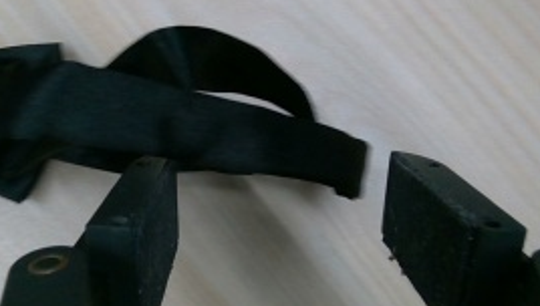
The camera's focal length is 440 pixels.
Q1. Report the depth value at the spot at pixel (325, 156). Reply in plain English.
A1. Roughly 12 centimeters from the viewpoint.

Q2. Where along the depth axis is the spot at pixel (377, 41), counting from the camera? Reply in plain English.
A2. About 16 centimeters from the camera.

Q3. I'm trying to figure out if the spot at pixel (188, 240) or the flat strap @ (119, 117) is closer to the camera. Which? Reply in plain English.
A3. The flat strap @ (119, 117) is closer to the camera.

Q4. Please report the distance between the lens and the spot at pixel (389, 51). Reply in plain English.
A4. Its depth is about 16 centimeters.

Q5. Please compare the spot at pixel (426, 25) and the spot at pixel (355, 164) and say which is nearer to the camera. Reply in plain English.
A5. The spot at pixel (355, 164) is in front.

